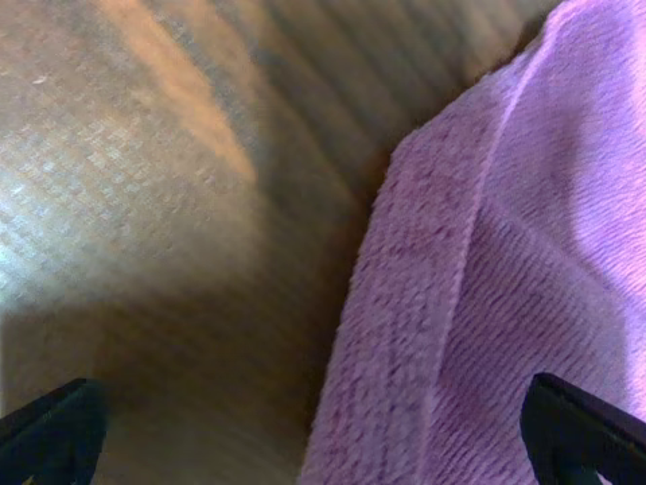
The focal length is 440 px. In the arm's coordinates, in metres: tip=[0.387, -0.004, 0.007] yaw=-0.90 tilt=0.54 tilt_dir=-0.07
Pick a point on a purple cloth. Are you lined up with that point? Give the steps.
Purple cloth: pixel (545, 263)
Spot straight below the gripper: (273, 369)
Error right in the image ≈ 0.081 m
Error up in the image ≈ 0.026 m
Image right, in the arm's axes = (cos(yaw), sin(yaw)) = (cos(-0.90), sin(-0.90)) = (0.622, -0.783)
Image up, in the arm's axes = (-sin(yaw), cos(yaw)) = (0.783, 0.622)
Move = error right × image right + error up × image up = 0.081 × (0.622, -0.783) + 0.026 × (0.783, 0.622) = (0.071, -0.047) m
Target = tip + move = (0.387, -0.004) + (0.071, -0.047) = (0.458, -0.051) m
Distance to move = √(0.071² + (-0.047)²) = 0.085 m
Lined up (within 0.02 m)? 0.085 ≥ 0.02, so no
